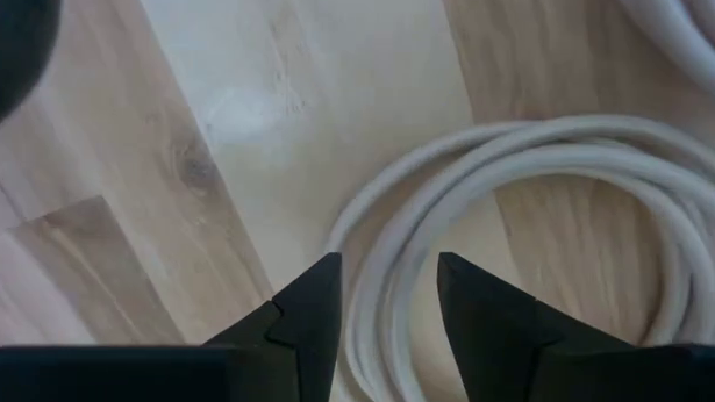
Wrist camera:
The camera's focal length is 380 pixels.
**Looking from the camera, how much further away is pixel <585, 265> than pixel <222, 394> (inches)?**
Around 4.1 in

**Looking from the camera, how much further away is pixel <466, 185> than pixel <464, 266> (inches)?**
Around 1.2 in

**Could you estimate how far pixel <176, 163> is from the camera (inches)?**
Around 5.2 in

